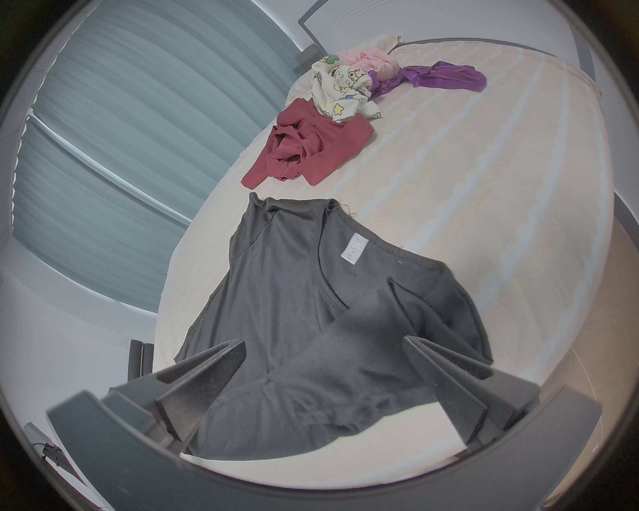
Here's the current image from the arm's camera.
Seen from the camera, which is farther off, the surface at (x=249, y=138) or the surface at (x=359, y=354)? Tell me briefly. The surface at (x=249, y=138) is the more distant one.
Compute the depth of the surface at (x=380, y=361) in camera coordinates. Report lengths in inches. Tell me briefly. About 5.0 inches from the camera.
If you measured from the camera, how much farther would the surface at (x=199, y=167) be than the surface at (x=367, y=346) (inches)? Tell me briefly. I'd say 40.5 inches.
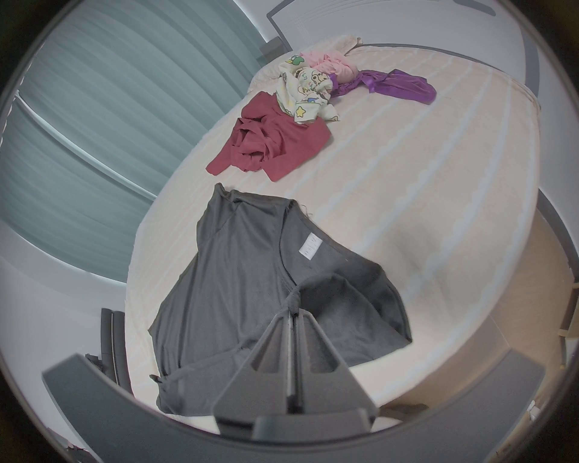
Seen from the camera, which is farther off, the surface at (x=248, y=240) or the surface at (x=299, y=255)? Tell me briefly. The surface at (x=248, y=240) is the more distant one.
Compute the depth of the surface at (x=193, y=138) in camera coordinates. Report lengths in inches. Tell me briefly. About 45.2 inches from the camera.
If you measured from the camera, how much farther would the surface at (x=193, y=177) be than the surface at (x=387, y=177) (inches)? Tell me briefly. I'd say 17.0 inches.
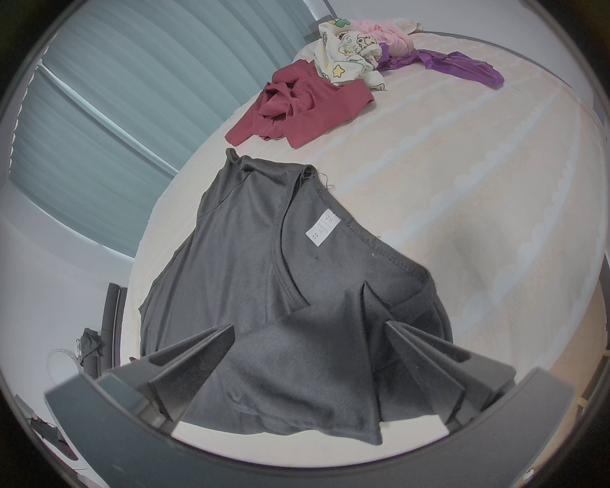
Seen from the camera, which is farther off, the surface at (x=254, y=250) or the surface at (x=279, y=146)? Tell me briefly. The surface at (x=279, y=146) is the more distant one.
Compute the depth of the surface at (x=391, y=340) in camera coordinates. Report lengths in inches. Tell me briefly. About 3.1 inches from the camera.
